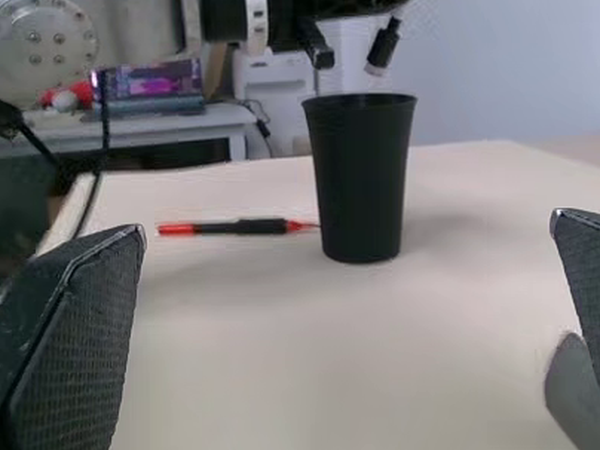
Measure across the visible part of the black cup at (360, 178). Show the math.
Physical size ≈ 6.4 cm
Opposite edges: (316, 180), (406, 177)
Size in the image = √((406 - 316)² + (180 - 177)²) = 90 px
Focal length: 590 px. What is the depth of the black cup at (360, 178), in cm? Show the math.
Depth = focal length × physical size / size in the image = 590 × 6.4 / 90 = 42.0 cm
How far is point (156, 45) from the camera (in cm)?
32.2
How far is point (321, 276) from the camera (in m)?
0.405
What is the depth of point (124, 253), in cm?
9.0
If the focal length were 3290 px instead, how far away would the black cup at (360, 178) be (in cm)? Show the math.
Depth = focal length × physical size / size in the image = 3290 × 6.4 / 90 = 234.0 cm
